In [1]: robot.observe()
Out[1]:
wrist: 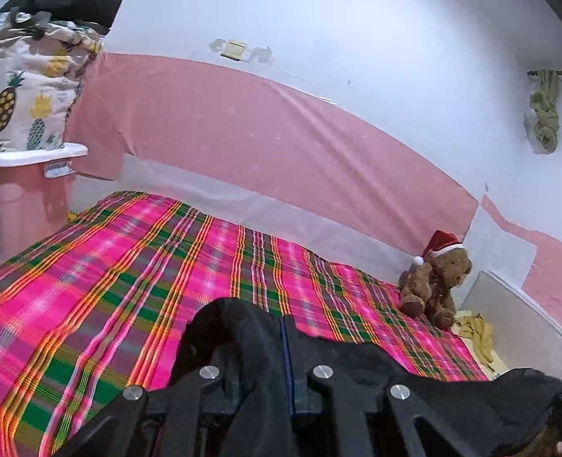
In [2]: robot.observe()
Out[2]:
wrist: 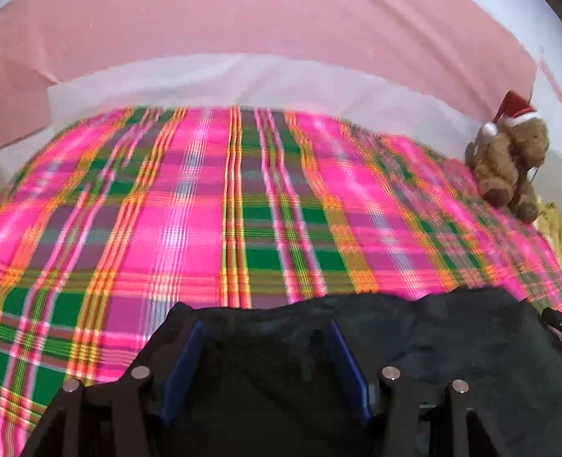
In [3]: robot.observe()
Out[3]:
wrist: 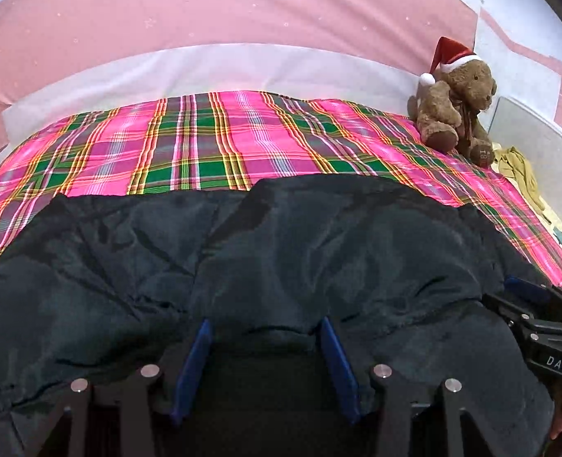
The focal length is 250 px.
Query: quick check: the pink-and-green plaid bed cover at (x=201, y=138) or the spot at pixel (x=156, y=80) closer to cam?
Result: the pink-and-green plaid bed cover at (x=201, y=138)
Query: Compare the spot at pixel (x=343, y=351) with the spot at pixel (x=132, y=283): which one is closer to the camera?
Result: the spot at pixel (x=343, y=351)
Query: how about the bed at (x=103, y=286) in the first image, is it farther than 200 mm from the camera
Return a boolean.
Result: true
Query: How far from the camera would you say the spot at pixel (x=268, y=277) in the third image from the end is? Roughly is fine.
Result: 753 mm
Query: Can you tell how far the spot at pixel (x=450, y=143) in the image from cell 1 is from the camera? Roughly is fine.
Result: 1023 mm
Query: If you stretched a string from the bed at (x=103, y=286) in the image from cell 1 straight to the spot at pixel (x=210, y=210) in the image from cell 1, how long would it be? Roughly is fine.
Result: 662 mm
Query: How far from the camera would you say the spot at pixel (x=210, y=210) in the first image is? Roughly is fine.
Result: 1011 mm
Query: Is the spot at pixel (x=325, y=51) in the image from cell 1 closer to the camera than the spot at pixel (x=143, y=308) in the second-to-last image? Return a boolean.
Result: false
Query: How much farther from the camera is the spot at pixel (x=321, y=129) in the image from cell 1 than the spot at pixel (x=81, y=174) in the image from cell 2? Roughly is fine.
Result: 659 mm
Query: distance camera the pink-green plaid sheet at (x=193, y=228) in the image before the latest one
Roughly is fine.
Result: 274 mm
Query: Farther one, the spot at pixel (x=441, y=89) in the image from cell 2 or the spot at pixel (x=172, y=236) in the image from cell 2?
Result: the spot at pixel (x=441, y=89) in the image from cell 2
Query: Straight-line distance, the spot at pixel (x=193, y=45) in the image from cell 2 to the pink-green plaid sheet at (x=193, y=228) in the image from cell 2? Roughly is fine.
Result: 523 mm
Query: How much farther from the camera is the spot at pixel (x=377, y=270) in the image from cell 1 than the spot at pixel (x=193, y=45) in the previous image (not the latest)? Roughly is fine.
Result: 681 mm
